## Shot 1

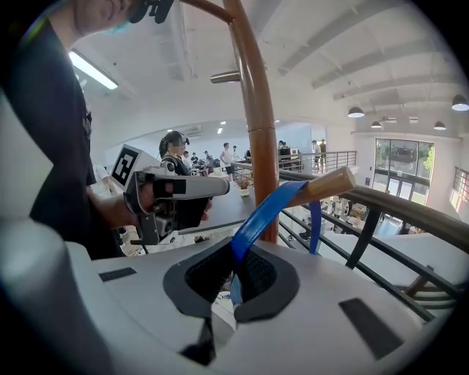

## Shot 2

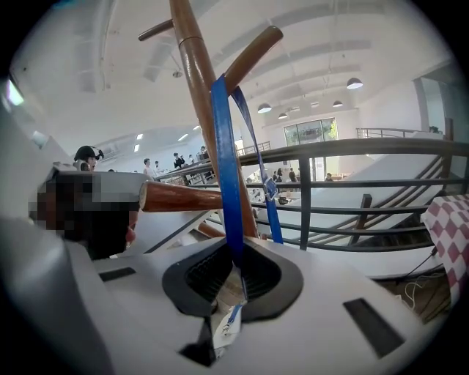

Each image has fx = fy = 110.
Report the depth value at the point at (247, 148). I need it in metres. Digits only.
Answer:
5.30
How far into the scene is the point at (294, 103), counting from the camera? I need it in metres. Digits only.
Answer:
4.39
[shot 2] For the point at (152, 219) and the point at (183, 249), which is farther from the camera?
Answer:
point at (152, 219)
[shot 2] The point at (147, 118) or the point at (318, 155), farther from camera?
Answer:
point at (147, 118)
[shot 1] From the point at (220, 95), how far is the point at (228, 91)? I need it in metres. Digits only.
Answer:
0.26
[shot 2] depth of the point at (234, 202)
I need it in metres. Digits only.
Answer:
0.09
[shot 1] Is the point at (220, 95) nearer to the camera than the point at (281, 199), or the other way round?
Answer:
point at (281, 199)
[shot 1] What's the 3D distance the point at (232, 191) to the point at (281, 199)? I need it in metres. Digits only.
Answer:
1.26
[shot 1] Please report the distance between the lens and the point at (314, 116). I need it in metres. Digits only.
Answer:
3.24
